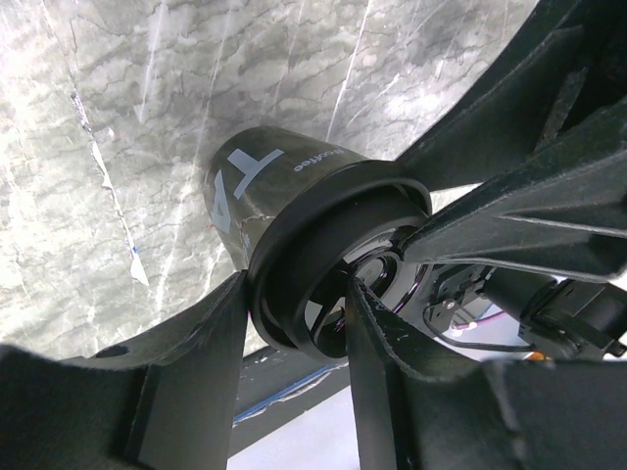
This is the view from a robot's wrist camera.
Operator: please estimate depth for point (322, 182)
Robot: Around 0.127 m.
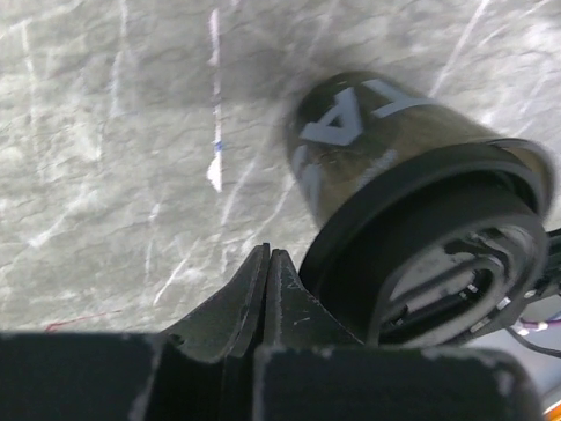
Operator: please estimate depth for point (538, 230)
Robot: Around 0.138 m.
